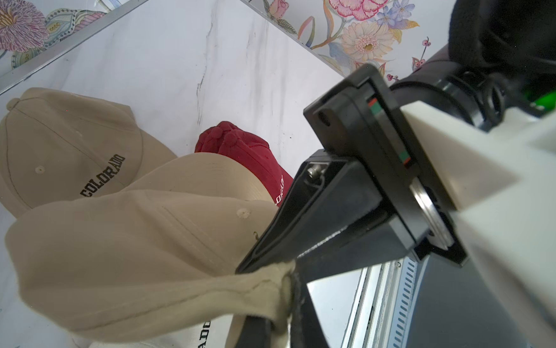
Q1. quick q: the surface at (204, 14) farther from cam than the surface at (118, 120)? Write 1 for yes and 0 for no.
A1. 1

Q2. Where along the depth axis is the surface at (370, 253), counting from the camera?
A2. Close to 9.7cm.

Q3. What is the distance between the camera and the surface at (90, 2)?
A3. I'd estimate 44.1cm.

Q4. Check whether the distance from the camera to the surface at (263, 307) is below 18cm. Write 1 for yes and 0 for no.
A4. 1

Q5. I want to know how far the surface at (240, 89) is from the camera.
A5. About 49.1cm.

